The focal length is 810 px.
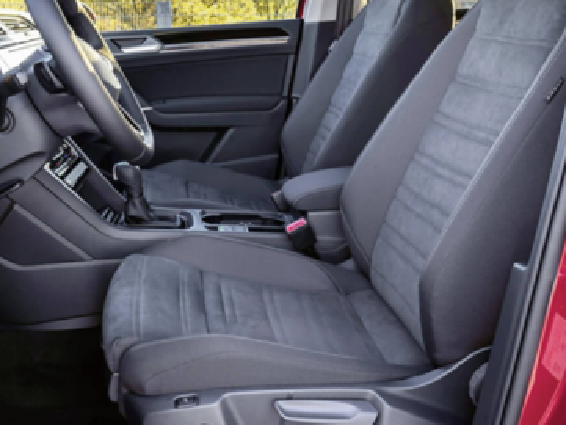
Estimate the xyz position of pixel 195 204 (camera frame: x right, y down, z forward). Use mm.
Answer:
(-288, -26, 2621)

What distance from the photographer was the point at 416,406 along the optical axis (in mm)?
1428

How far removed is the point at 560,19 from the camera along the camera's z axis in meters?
1.48

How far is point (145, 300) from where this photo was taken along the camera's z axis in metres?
1.61

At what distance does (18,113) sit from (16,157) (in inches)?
4.1

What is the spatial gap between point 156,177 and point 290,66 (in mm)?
1060

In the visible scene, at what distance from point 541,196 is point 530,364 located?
1.07 ft

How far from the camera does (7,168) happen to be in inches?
72.6

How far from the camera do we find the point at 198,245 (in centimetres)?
206

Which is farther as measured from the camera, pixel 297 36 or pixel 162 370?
pixel 297 36

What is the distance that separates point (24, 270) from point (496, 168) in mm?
1216

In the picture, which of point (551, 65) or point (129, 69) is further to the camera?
point (129, 69)

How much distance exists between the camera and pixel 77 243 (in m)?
2.05

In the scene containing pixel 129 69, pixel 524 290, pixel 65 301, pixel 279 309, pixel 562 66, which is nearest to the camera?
pixel 524 290

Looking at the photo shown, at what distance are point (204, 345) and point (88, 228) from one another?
2.55 ft

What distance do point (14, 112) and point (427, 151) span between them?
93 cm

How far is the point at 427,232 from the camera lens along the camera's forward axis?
5.26 feet

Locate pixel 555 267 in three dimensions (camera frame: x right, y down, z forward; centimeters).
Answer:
(36, 7, 112)

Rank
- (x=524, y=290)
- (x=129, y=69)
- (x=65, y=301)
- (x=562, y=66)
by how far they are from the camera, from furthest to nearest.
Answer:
1. (x=129, y=69)
2. (x=65, y=301)
3. (x=562, y=66)
4. (x=524, y=290)

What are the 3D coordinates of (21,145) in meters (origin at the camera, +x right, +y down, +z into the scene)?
(-0.61, -0.16, 1.83)

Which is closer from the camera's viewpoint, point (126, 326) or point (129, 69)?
point (126, 326)

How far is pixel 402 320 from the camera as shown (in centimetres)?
168

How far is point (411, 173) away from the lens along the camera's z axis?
1788 mm
